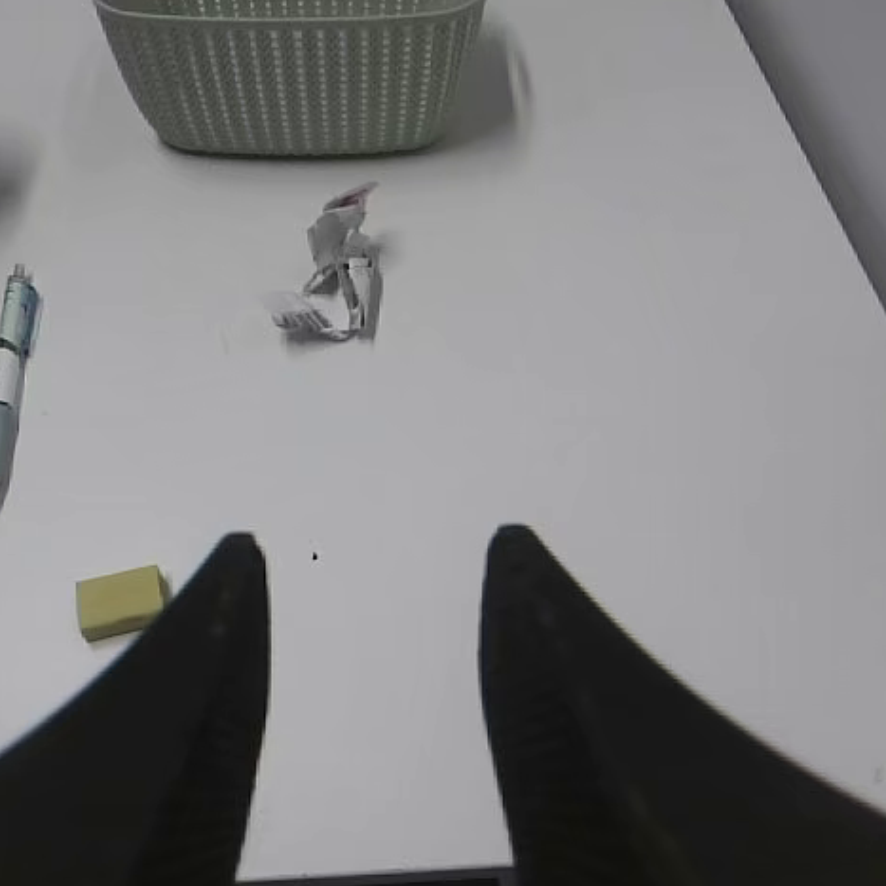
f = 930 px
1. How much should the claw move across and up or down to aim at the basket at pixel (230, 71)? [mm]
69 to the left / 34 up
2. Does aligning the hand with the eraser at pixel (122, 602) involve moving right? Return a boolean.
False
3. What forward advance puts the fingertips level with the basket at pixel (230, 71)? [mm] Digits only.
409
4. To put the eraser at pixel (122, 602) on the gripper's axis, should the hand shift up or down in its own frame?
down
